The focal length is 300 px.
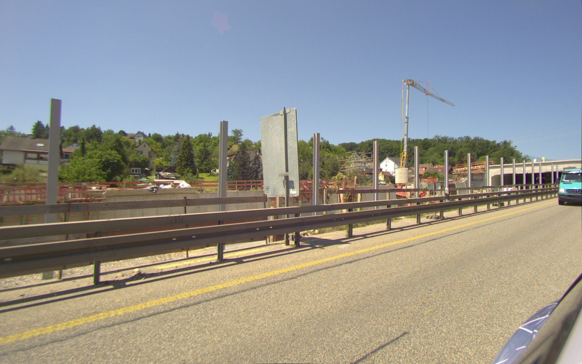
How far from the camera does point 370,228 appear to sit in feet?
31.2

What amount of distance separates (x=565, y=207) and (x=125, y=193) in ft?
106

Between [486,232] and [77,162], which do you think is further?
[77,162]

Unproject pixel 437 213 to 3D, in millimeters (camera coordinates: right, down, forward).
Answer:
(6235, 1371, 12445)

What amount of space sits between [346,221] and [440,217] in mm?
6461

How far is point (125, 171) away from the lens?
73.2 metres

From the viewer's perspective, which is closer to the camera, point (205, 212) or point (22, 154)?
point (205, 212)

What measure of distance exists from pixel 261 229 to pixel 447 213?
25.3m

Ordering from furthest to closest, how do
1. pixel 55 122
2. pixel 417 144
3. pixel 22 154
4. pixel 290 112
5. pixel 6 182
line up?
pixel 22 154, pixel 6 182, pixel 417 144, pixel 55 122, pixel 290 112

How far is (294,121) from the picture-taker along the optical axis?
280 inches

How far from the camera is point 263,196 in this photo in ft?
23.8

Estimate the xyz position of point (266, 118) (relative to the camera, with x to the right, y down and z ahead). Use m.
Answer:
(-0.52, -1.49, 7.75)

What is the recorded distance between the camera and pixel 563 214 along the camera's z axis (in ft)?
43.6

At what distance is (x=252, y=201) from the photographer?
7046mm

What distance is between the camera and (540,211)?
14334 mm

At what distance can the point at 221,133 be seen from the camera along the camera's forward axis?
11332 mm

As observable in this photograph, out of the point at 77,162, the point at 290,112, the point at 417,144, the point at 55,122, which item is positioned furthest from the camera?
the point at 77,162

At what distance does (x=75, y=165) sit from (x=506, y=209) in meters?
63.3

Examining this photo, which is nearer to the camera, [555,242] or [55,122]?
[555,242]

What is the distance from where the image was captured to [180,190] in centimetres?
3091

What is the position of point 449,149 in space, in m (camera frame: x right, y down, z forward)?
(12.98, -2.23, 24.10)

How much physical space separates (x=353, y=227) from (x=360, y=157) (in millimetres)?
54503

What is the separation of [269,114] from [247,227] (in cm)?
2878
